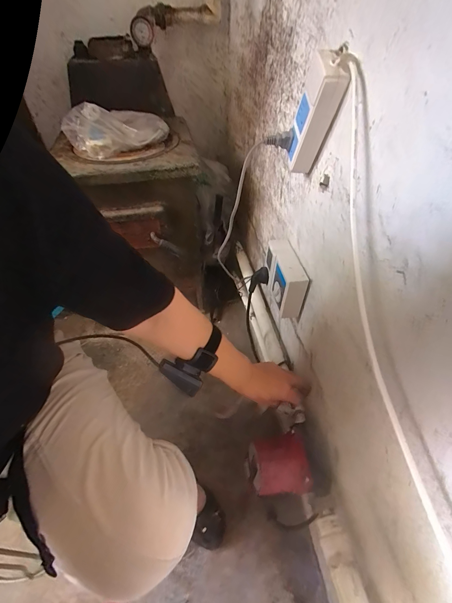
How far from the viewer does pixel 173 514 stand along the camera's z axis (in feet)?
0.90

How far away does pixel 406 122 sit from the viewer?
0.790 feet

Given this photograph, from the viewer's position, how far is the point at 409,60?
0.23 meters

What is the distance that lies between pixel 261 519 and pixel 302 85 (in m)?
0.82

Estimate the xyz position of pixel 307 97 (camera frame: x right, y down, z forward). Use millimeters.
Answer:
(100, -250, 340)

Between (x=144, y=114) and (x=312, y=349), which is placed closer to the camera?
(x=312, y=349)

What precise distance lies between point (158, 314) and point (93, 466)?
6.74 inches

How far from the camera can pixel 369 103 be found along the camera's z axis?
0.28m

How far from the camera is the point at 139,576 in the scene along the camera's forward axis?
9.38 inches

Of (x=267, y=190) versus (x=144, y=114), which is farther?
(x=144, y=114)

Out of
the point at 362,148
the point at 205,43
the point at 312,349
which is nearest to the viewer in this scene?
the point at 362,148

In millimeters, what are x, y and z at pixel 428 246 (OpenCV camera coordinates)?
(169, -46, 232)

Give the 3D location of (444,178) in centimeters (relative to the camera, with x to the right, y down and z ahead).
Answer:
(16.7, -9.4, 21.3)

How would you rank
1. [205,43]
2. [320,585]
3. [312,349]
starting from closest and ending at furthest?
1. [312,349]
2. [320,585]
3. [205,43]

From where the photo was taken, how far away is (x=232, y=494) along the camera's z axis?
65.3 centimetres

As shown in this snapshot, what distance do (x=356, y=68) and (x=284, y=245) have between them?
10.88 inches

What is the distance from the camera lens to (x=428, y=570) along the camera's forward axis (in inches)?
10.62

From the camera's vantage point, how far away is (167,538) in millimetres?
255

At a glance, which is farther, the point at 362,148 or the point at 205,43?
the point at 205,43

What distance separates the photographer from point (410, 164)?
244mm

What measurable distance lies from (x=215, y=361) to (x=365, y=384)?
0.20 metres

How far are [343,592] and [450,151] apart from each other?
50.1cm

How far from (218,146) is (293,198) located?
65.2 centimetres
